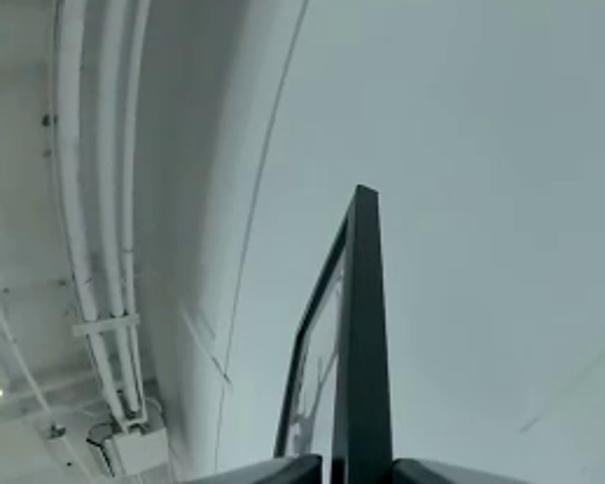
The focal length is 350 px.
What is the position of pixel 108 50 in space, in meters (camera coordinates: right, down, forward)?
(-0.766, -0.744, 1.252)

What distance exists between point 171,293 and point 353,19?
2035 millimetres

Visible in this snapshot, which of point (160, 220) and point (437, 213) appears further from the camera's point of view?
point (160, 220)

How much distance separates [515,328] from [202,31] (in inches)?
68.56

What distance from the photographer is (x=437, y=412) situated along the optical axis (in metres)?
0.697

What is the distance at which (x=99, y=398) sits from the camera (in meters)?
3.069

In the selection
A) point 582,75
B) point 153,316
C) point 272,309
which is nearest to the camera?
point 582,75

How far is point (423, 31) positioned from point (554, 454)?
858 millimetres

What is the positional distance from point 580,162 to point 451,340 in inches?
16.33

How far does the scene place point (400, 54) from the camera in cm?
68.9

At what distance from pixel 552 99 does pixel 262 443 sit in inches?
69.64

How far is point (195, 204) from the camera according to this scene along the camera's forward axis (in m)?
1.775

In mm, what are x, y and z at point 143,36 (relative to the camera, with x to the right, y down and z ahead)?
(-640, -807, 1282)

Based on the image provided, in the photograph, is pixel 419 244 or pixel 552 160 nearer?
pixel 552 160

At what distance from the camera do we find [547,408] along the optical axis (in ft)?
1.590

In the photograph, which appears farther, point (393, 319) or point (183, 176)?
point (183, 176)

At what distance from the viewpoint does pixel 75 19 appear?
43.71 inches

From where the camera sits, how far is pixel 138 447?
2.894 m

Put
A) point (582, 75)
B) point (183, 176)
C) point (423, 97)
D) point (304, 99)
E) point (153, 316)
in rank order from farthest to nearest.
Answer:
point (153, 316)
point (183, 176)
point (304, 99)
point (423, 97)
point (582, 75)

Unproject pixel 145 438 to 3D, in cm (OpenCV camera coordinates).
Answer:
(-148.5, 174.5, 288.5)

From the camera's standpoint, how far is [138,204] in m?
2.650

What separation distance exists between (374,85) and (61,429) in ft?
10.098

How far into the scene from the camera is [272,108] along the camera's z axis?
3.713ft
